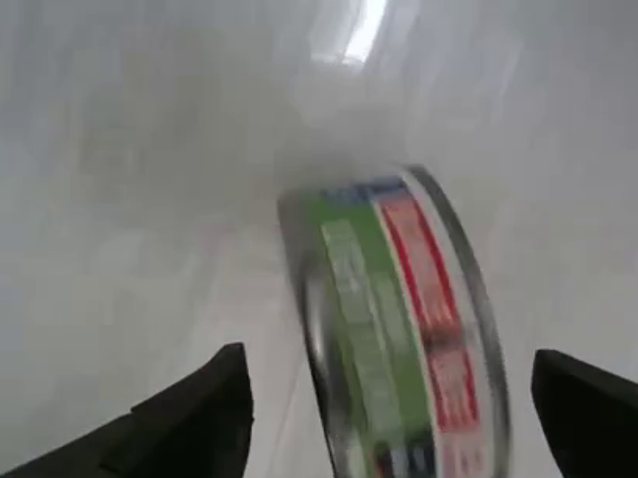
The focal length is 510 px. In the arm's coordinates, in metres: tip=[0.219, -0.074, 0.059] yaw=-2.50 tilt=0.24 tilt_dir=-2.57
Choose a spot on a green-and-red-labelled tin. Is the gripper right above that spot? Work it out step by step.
Green-and-red-labelled tin: pixel (394, 344)
Going straight down, the gripper lands at: (404, 369)
Gap right in the picture ~ -0.008 m
Gap up in the picture ~ 0.015 m
Picture right, in the arm's axes = (cos(yaw), sin(yaw)) = (cos(-2.50), sin(-2.50)) = (-0.801, -0.598)
Picture up, in the arm's axes = (-sin(yaw), cos(yaw)) = (0.598, -0.801)
Move = gap right * picture right + gap up * picture up = -0.008 * (-0.801, -0.598) + 0.015 * (0.598, -0.801) = (0.015, -0.007) m
New position = tip + move = (0.219, -0.074) + (0.015, -0.007) = (0.234, -0.081) m
Length of the move = sqrt(0.015**2 + (-0.007)**2) = 0.017 m
Lined up (within 0.02 m)? 0.017 < 0.02, so yes
